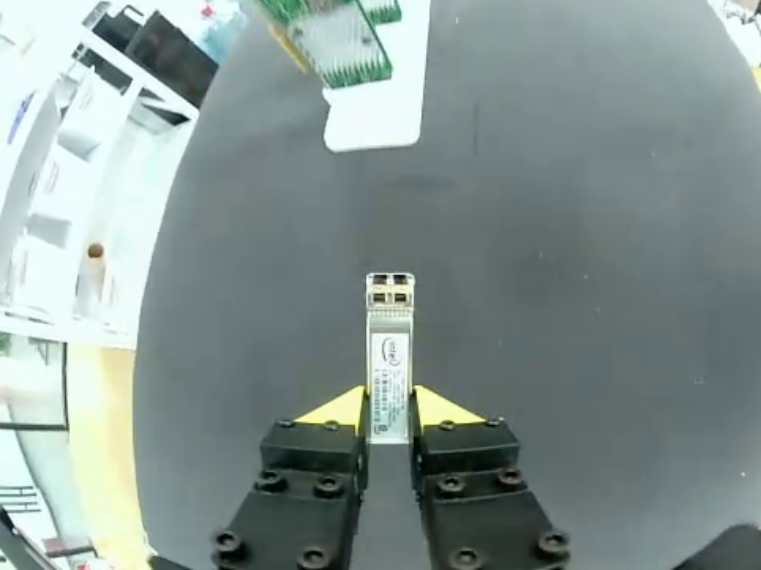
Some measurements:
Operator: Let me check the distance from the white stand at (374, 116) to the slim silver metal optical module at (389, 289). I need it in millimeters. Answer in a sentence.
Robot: It comes to 194 millimeters.
